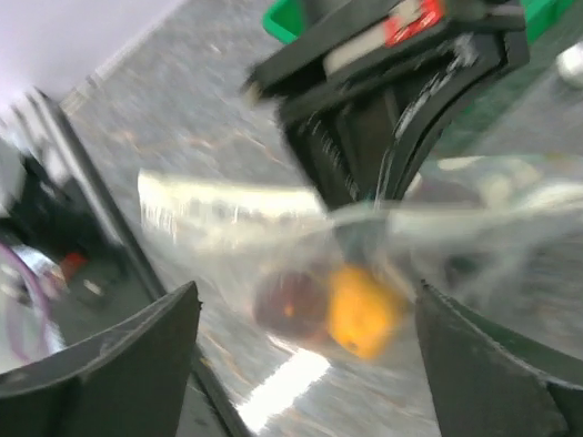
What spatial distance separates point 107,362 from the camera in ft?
0.279

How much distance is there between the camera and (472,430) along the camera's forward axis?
95 mm

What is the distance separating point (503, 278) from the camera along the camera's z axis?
1.146 ft

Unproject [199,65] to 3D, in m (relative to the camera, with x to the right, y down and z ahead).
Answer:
(-0.123, -0.205, 0.596)

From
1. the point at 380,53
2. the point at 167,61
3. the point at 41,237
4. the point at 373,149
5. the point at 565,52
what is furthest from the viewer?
the point at 167,61

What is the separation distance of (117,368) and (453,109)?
0.496 feet

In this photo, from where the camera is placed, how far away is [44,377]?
7.7cm

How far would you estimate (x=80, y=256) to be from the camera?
0.516m

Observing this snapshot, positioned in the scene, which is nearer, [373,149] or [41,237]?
[373,149]

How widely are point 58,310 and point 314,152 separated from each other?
43.8cm

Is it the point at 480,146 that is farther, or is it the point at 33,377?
the point at 480,146

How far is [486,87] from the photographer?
16.8 centimetres

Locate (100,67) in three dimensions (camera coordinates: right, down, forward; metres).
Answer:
(-0.291, -0.231, 0.683)

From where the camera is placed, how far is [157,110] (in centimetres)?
59.2

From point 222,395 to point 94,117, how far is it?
17.51 inches

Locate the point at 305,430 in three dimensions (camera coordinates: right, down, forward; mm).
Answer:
(12, 180, 359)

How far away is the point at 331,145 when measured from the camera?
0.200m

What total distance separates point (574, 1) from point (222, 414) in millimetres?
527

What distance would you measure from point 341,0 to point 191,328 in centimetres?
12.8

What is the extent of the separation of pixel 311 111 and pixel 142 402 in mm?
131

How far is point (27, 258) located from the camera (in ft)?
1.841

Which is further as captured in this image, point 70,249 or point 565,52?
point 70,249

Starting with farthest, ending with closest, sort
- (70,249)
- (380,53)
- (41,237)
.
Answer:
(70,249) > (41,237) > (380,53)
